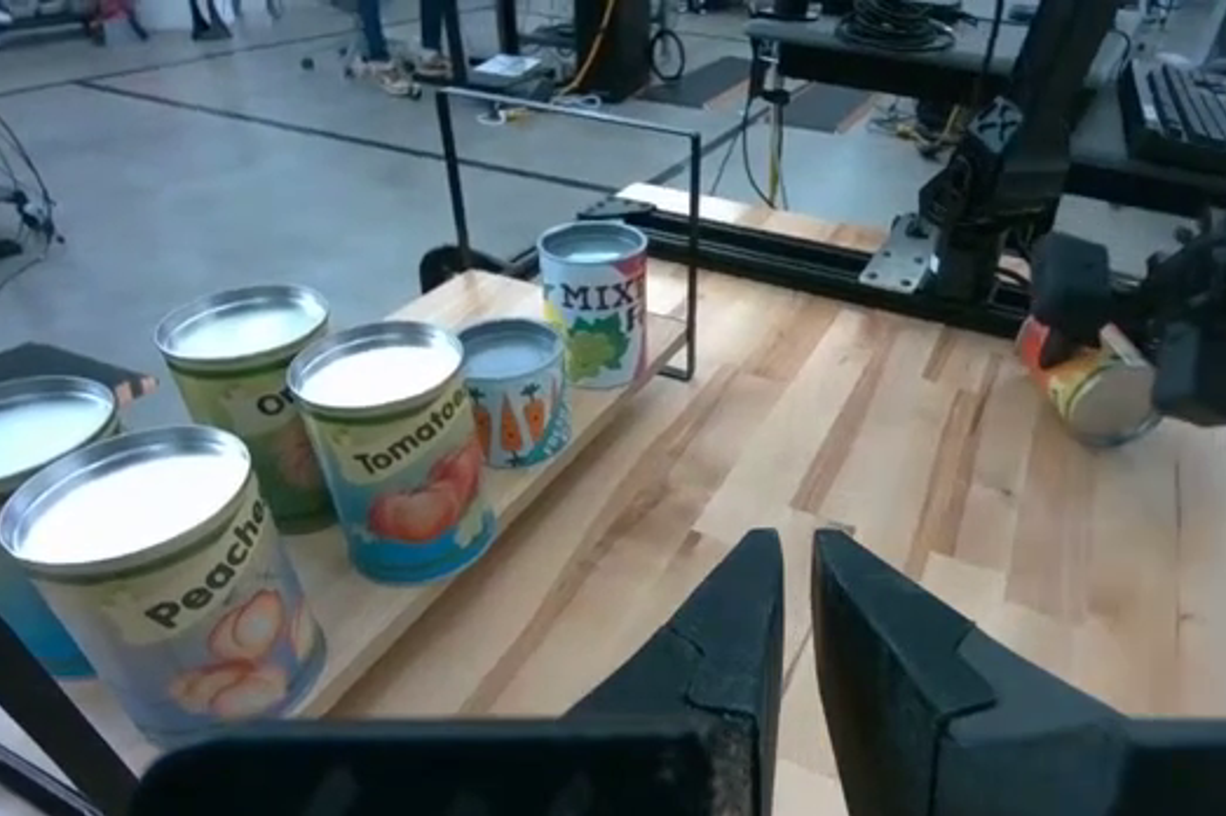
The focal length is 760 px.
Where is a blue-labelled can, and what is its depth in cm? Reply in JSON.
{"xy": [516, 359], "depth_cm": 40.3}
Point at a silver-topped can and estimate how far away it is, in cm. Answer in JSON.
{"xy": [594, 249], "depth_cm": 45.3}
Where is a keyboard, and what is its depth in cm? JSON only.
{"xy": [1187, 125], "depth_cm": 88.2}
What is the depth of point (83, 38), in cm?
502.2
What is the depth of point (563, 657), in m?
0.37
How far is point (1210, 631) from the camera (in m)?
0.40
